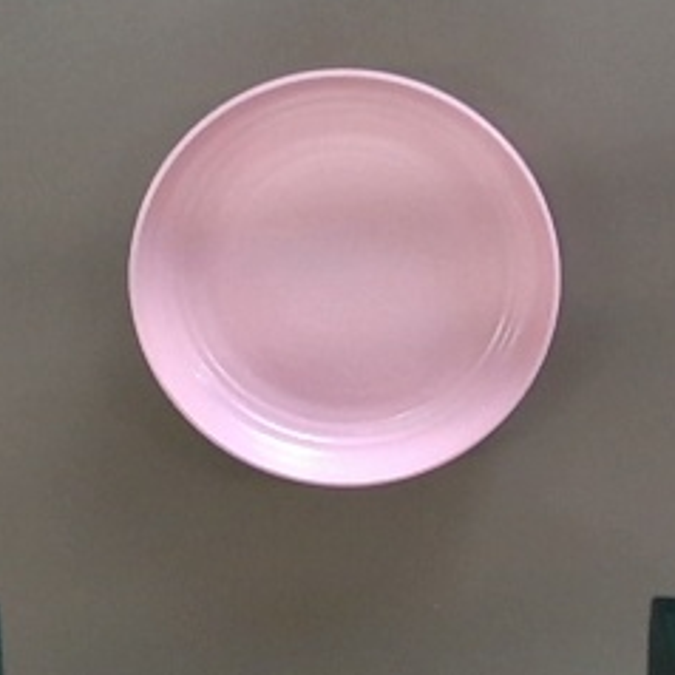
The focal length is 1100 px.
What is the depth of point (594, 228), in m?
0.53
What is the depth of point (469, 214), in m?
0.52
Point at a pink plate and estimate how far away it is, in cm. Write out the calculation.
Location: (347, 276)
Edges: (129, 279), (560, 279)
Size in pixels = 560 - 129 = 431 px
True size ≈ 19.9 cm
Distance = focal length × true size / size in pixels = 1100 × 19.9 / 431 = 50.8 cm
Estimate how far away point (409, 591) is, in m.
0.56
